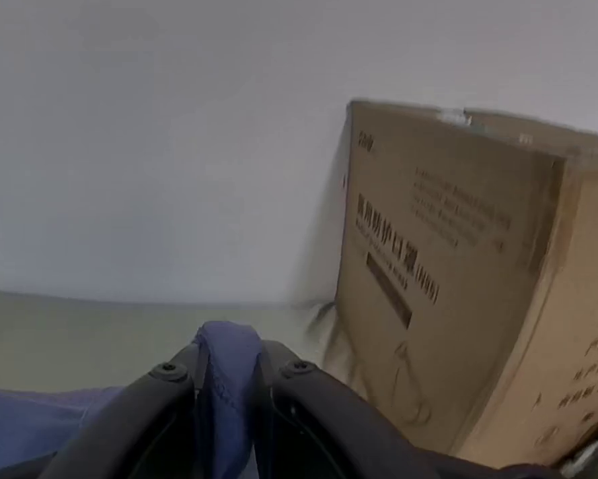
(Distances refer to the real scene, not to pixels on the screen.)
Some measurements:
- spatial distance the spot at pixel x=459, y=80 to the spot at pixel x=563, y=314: 26.8 inches
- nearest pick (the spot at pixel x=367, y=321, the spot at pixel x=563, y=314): the spot at pixel x=563, y=314
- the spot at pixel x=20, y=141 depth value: 27.9 inches
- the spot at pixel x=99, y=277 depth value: 34.3 inches
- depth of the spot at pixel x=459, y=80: 32.0 inches
